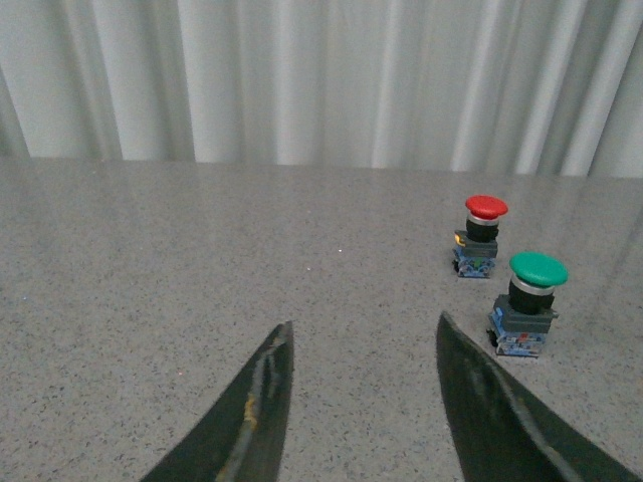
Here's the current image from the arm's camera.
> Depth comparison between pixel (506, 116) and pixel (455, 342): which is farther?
Farther: pixel (506, 116)
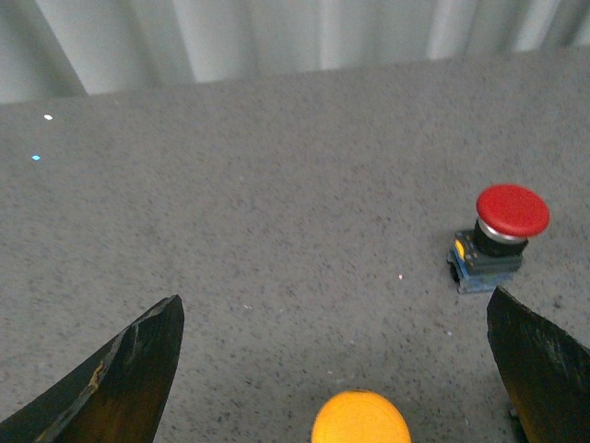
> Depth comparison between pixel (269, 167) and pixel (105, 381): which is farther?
Farther: pixel (269, 167)
